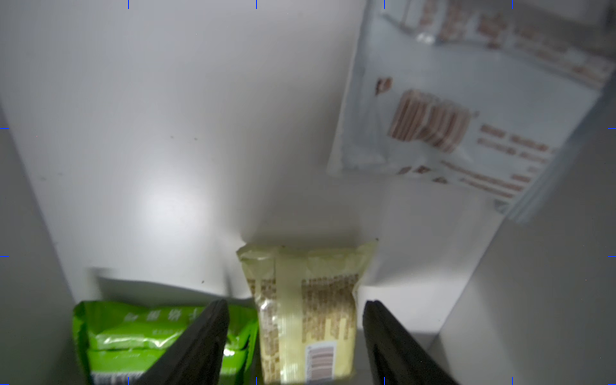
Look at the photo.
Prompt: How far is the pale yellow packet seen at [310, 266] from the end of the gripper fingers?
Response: Distance from the fingertips to the pale yellow packet seen at [310, 266]: 0.028 metres.

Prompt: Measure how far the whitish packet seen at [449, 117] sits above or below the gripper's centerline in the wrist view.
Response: In the tool frame, the up-or-down offset from the tool line to the whitish packet seen at [449, 117] is 0.078 metres up.

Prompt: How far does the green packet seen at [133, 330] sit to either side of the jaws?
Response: The lateral move that lines the hand up with the green packet seen at [133, 330] is 0.068 metres left.

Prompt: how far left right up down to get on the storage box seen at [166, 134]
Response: In its own frame, the gripper should go toward the storage box seen at [166, 134] by 0.044 metres left and 0.071 metres up.

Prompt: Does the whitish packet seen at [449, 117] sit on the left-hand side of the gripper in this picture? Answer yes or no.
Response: No.

